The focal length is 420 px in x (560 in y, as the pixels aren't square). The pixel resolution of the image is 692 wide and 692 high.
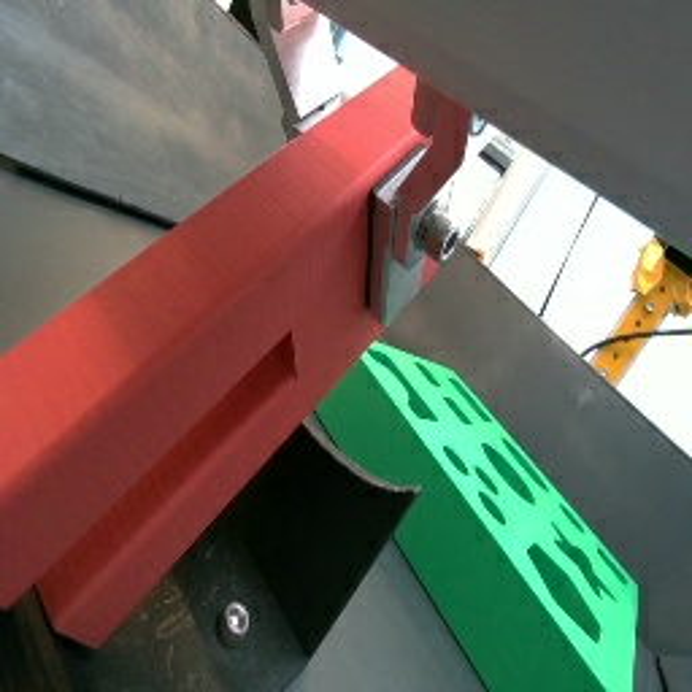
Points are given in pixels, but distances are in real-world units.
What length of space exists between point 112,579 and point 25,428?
43 mm

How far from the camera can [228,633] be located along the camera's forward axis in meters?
0.143

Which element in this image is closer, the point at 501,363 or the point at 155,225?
the point at 155,225

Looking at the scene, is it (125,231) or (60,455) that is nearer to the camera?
(60,455)

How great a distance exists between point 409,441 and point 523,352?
0.328 metres

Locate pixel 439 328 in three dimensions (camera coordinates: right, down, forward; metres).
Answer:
(0.138, -0.018, 0.577)

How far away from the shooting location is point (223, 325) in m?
0.095

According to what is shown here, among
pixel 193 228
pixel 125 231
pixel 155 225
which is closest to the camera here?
pixel 193 228

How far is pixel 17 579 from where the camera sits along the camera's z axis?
84mm

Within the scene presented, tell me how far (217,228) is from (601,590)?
32.7cm

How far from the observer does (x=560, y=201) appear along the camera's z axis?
6.685 feet

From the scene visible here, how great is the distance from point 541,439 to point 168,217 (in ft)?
1.493

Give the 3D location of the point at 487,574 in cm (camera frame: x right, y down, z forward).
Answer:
(8.4, 9.6, 23.6)

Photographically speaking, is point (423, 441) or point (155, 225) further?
point (155, 225)

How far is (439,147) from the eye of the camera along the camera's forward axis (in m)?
0.109

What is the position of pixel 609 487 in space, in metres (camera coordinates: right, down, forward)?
(0.311, 0.122, 0.479)

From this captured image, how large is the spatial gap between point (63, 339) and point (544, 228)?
2.253 m

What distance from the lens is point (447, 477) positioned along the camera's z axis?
255 mm

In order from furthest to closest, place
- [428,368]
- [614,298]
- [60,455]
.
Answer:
[614,298] > [428,368] > [60,455]

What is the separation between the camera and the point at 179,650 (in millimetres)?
134

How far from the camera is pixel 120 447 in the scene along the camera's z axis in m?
0.088

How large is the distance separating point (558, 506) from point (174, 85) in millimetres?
459

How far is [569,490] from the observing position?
492 millimetres
